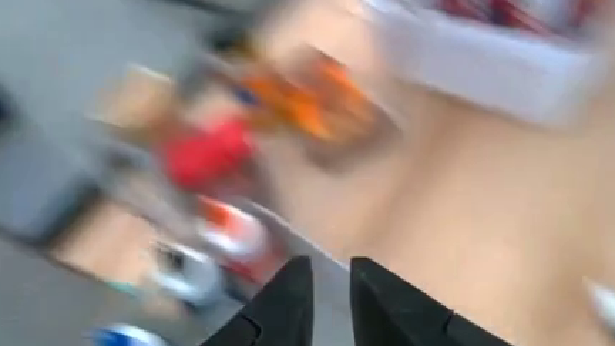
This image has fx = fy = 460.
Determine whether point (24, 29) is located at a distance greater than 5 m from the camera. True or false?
False
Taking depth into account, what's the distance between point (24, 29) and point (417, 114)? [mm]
Around 2961 mm
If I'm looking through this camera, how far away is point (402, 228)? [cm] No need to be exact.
Around 36 cm
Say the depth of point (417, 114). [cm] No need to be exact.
Around 43 cm
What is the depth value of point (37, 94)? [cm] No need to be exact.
Around 222 cm
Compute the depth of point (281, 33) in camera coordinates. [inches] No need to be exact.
Around 22 in
